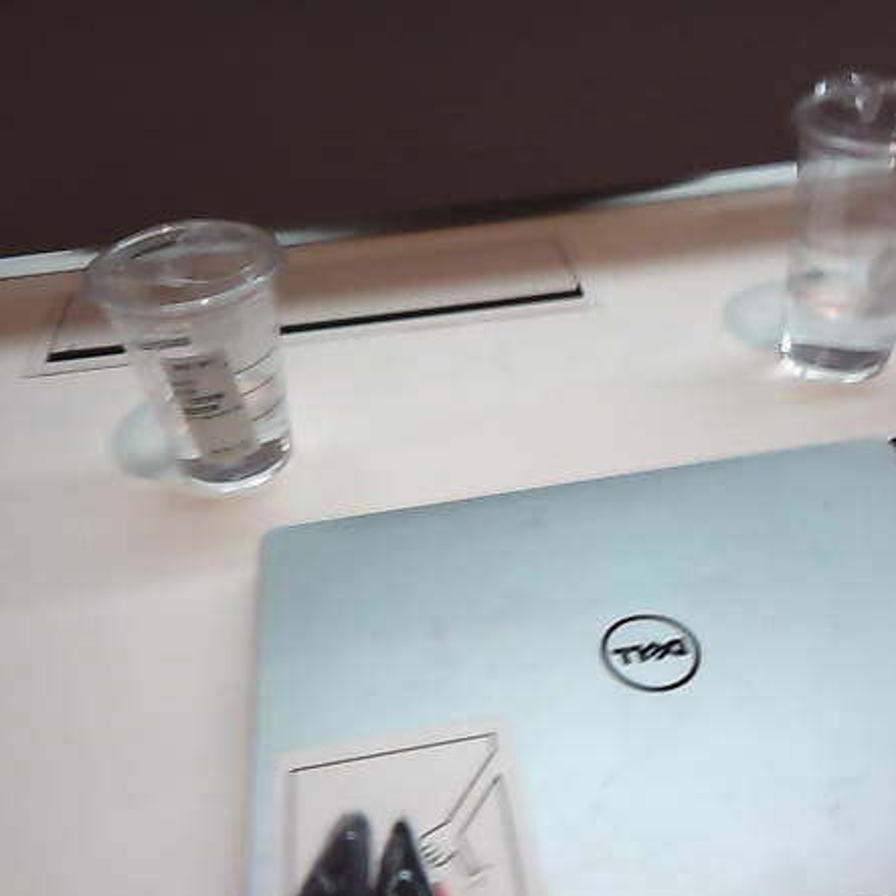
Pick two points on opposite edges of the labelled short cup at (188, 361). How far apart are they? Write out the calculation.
Real span ≈ 13.9 cm
Opposite edges: (181, 223), (196, 484)
Apparent span = sqrt((196 - 181)^2 + (484 - 223)^2) = 261 px
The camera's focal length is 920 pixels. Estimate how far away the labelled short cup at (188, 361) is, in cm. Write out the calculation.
Depth = focal length * real span / apparent span = 920 * 13.9 / 261 = 49.0 cm
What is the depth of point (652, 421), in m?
0.54
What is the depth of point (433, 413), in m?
0.56
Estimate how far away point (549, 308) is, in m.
0.65
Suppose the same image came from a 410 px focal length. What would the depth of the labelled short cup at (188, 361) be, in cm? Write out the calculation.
Depth = focal length * real span / apparent span = 410 * 13.9 / 261 = 21.8 cm
